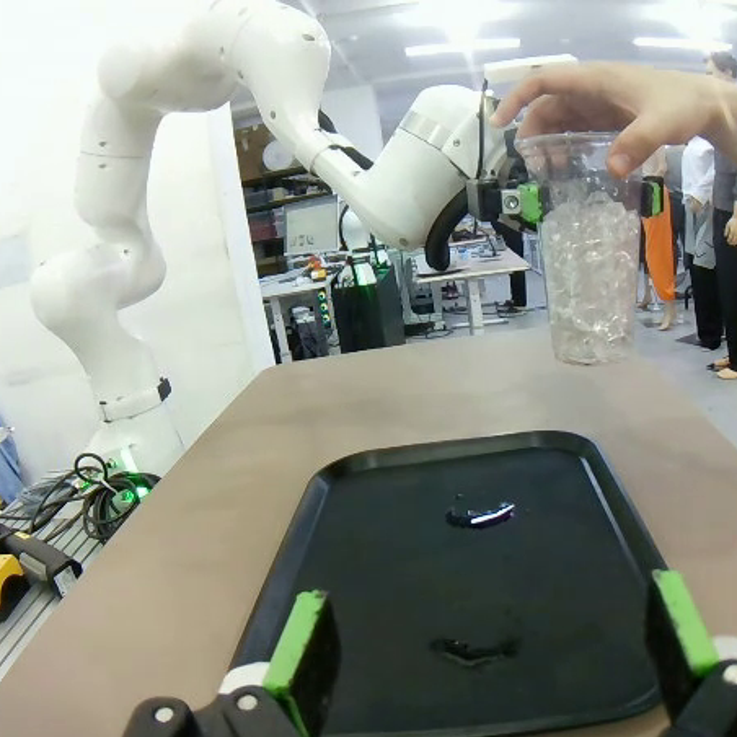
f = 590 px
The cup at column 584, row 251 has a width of 0.063 m.
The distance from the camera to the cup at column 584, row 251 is 0.353 m.
